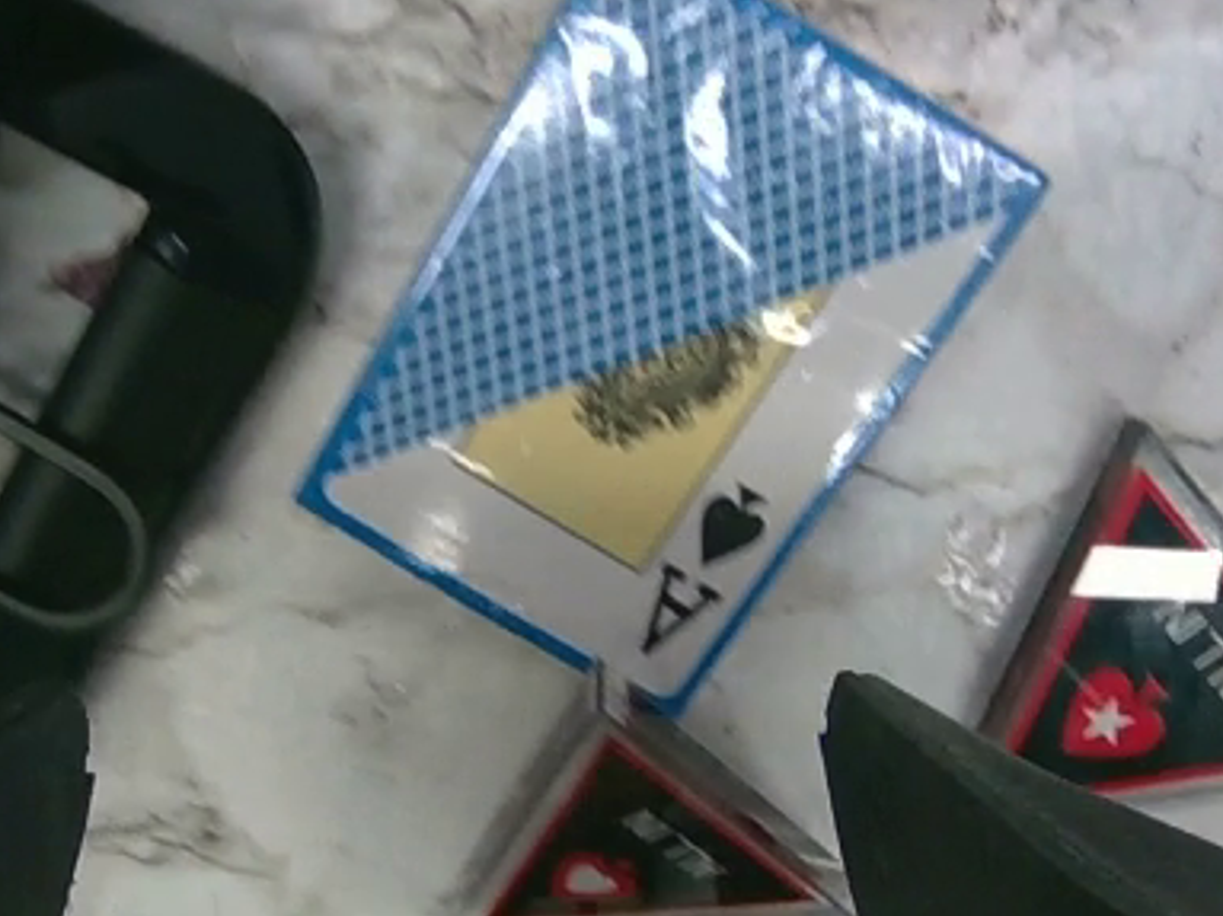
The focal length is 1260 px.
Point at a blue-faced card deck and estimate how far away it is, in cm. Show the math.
Position in the image: (710, 250)
Endpoints: (481, 611), (835, 45)
Size in pixels = √((835 − 481)² + (611 − 45)²) = 668 px
Actual size ≈ 8.8 cm
Distance = focal length × actual size / size in pixels = 1260 × 8.8 / 668 = 16.6 cm
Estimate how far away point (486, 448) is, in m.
0.175
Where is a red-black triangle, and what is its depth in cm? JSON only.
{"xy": [633, 844], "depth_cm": 19.2}
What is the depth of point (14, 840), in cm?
12.6
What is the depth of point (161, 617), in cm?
21.2
